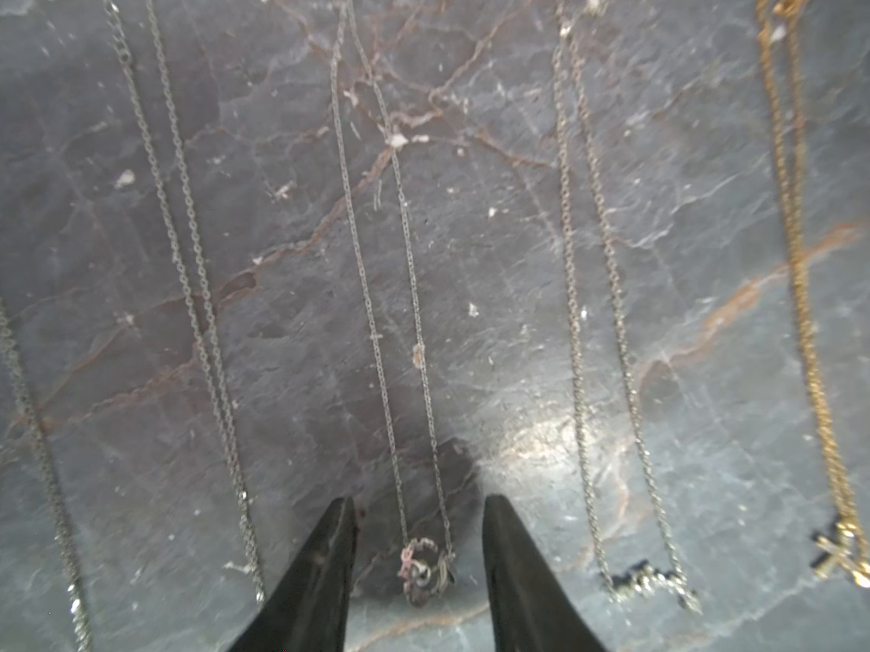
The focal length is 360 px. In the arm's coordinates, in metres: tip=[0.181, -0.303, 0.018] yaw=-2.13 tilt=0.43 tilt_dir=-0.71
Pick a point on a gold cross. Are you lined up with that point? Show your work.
Gold cross: at (836, 551)
Going straight down, the gripper lands at: (409, 503)
Offset right in the picture ≈ 0.130 m
Offset up in the picture ≈ -0.017 m
Picture right, in the arm's axes = (cos(yaw), sin(yaw)) = (cos(-2.13), sin(-2.13)) = (-0.531, -0.848)
Picture up, in the arm's axes = (-sin(yaw), cos(yaw)) = (0.848, -0.531)
Move = offset right × picture right + offset up × picture up = 0.130 × (-0.531, -0.848) + (-0.017) × (0.848, -0.531) = (-0.083, -0.101) m
Goal = tip + move = (0.181, -0.303) + (-0.083, -0.101) = (0.098, -0.404) m
Distance to move = √((-0.083)² + (-0.101)²) = 0.131 m
Lined up (within 0.02 m)? 0.131 ≥ 0.02, so no
